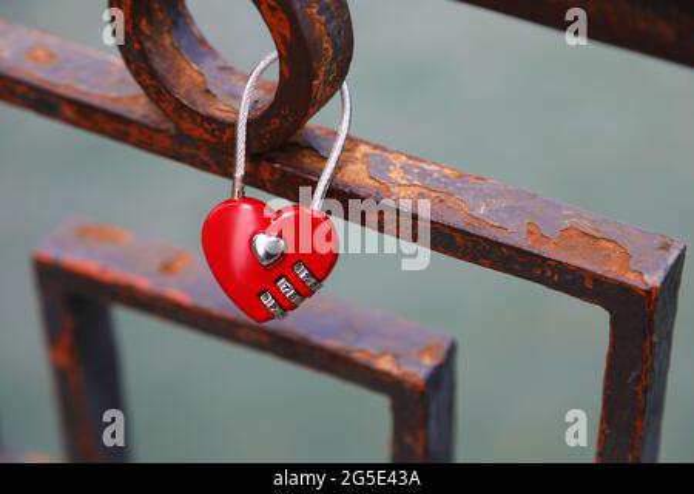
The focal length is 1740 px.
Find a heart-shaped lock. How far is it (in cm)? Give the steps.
Pixel: (267, 235)
Edges: (261, 321), (276, 56)
Span in pixels = sqrt((276 - 261)**2 + (321 - 56)**2) = 265 px
True span ~ 8.0 cm
Distance = focal length * true span / span in pixels = 1740 * 8.0 / 265 = 52.5 cm
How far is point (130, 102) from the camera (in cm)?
55.3
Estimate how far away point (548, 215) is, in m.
0.51
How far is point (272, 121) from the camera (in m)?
0.50
